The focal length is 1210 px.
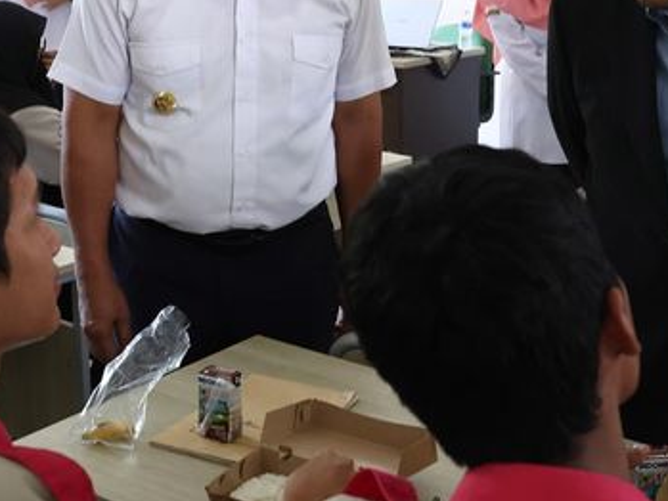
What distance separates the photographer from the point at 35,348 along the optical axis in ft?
9.99

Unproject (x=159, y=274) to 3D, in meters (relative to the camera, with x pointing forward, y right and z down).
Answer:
(2.19, -0.31, 0.04)

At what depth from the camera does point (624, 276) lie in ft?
6.06

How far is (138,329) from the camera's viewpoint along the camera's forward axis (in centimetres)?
226

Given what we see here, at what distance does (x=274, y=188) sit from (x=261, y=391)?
43 centimetres

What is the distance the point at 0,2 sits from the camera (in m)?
3.55

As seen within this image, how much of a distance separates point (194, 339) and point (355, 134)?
496 mm

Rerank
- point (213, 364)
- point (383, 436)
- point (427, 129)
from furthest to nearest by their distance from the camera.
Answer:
1. point (427, 129)
2. point (213, 364)
3. point (383, 436)

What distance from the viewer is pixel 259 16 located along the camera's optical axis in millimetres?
2152

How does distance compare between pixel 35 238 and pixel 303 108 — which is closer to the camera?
pixel 35 238

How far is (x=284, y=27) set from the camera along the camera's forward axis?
85.4 inches

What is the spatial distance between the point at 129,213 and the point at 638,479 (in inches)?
42.1

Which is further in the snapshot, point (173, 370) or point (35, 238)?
point (173, 370)

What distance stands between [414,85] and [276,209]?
290 centimetres

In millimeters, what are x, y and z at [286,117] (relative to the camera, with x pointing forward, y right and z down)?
(2182, -86, -240)

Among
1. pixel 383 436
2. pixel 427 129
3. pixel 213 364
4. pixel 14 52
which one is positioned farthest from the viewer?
pixel 427 129

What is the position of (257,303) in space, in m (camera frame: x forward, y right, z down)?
(2.22, -0.14, 0.10)

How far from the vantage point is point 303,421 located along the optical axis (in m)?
1.78

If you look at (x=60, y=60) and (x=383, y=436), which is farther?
(x=60, y=60)

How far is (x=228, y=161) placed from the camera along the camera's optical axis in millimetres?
2146

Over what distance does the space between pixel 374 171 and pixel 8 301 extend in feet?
4.04

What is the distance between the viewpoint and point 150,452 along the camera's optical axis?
5.64 ft

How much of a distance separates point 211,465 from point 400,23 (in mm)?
3951
